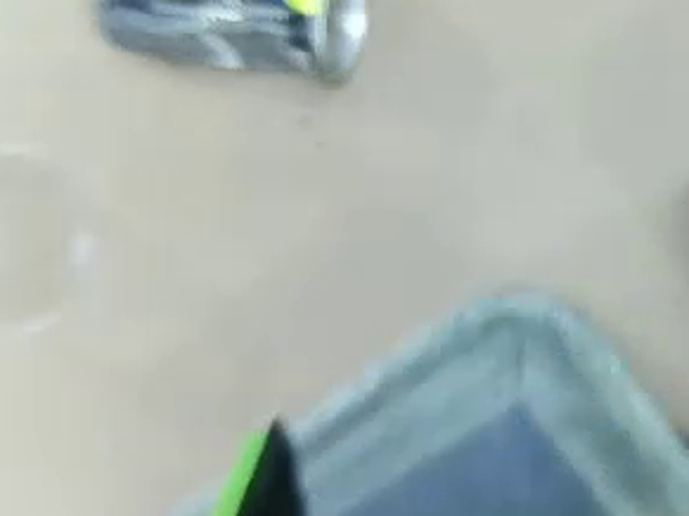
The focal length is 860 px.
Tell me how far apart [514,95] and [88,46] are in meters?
0.216

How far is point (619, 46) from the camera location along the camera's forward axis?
33.1 cm

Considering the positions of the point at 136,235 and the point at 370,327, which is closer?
the point at 370,327

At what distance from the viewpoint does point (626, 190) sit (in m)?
0.328

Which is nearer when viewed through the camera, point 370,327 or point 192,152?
point 370,327

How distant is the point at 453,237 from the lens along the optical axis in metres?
0.349

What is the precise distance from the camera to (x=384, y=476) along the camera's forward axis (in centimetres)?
34.5

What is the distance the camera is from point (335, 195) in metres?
0.366

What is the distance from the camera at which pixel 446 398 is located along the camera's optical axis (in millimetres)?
336

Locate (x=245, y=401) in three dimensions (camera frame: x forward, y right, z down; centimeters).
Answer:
(37.4, -4.5, 6.3)

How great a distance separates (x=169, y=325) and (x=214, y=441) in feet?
0.184

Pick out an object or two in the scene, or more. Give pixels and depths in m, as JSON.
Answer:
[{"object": "dark can", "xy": [230, 13], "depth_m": 0.334}]

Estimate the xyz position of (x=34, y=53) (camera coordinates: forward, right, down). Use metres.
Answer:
(0.426, -0.166, -0.104)

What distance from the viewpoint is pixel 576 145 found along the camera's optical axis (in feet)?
1.098

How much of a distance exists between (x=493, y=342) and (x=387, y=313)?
50 millimetres

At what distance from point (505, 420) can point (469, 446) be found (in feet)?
0.059

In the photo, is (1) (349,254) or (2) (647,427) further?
(1) (349,254)

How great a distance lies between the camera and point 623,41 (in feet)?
1.085
